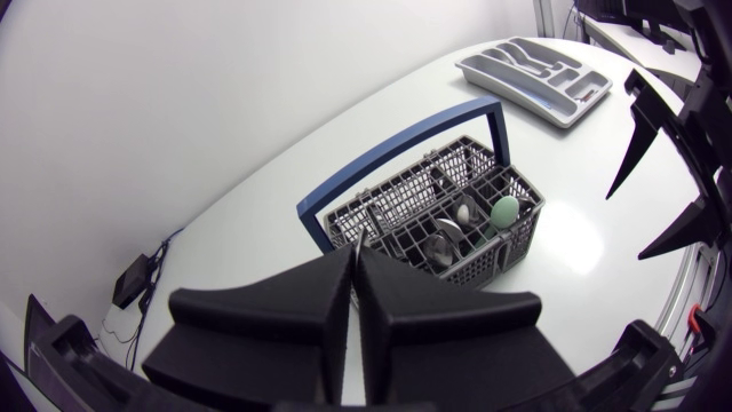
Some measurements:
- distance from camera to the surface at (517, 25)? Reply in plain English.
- Looks like 0.859 m.
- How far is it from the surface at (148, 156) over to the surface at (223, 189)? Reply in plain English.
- It's about 0.271 m.
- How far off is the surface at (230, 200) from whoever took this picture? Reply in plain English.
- Estimated at 0.703 m.
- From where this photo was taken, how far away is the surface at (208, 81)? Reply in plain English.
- 0.565 m or so.
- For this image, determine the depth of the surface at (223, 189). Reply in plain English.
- Estimated at 0.742 m.
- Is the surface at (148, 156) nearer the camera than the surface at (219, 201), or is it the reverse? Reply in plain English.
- The surface at (148, 156).
